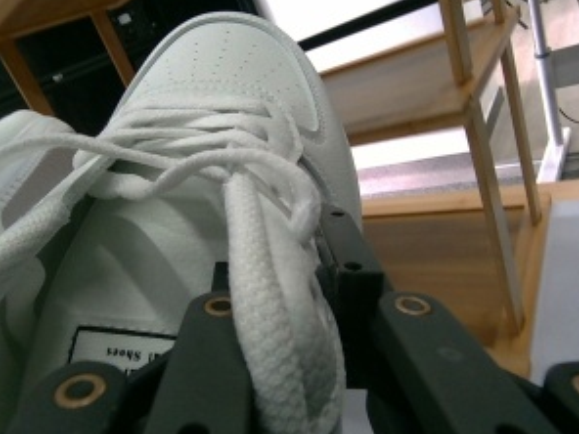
Operator: How far is pixel (69, 12) away from the point at pixel (272, 302), in cm?
Robot: about 52.3 centimetres
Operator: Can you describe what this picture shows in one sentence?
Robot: A close-up view shows a white lace-up shoe with the dark jaws of a gripper around its lace, and wooden shelving in the background.
Operator: How far into the scene is the point at pixel (272, 302), counting from the camera, in cm?
Robot: about 6.7 centimetres
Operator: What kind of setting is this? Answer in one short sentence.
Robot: It is an indoor space with wooden shelves in the background.
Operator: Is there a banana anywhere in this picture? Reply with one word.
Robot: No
